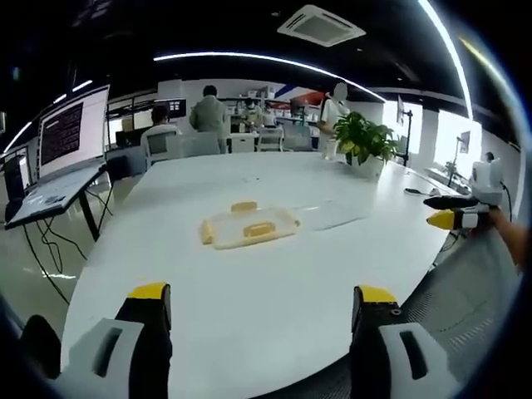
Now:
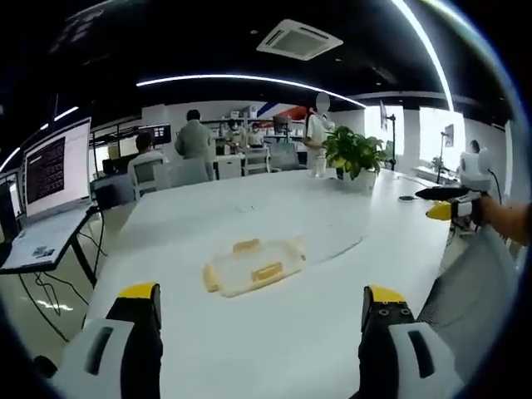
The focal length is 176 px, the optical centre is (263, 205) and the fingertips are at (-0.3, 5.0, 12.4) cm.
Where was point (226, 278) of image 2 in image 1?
[220, 232]
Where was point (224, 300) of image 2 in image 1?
[216, 253]
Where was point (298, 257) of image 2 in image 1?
[292, 222]
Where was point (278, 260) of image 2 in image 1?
[271, 221]
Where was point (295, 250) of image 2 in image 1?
[290, 215]
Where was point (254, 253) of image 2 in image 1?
[251, 213]
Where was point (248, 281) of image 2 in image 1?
[241, 236]
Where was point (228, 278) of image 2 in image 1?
[222, 233]
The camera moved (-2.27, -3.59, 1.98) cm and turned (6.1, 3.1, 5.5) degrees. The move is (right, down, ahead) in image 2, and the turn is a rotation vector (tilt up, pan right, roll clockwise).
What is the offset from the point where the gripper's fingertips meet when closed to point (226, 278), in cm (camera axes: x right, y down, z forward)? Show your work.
In image 1: (220, 232)
Lens distortion: too large to triangulate
Depth by eye ≈ 30.2 cm
Right of the camera ≈ -6.8 cm
Down from the camera ≈ 13.4 cm
Offset = (right, down, depth) - fingertips = (-6.8, 13.4, 30.2) - (-0.3, 5.0, 12.4) = (-6.5, 8.4, 17.8) cm
Between the fingers? no
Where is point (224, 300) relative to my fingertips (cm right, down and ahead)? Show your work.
In image 1: (216, 253)
Lens distortion: too large to triangulate
Depth by eye ≈ 26.1 cm
Right of the camera ≈ -6.6 cm
Down from the camera ≈ 15.9 cm
Offset = (right, down, depth) - fingertips = (-6.6, 15.9, 26.1) - (-0.3, 5.0, 12.4) = (-6.3, 10.9, 13.7) cm
Between the fingers? no
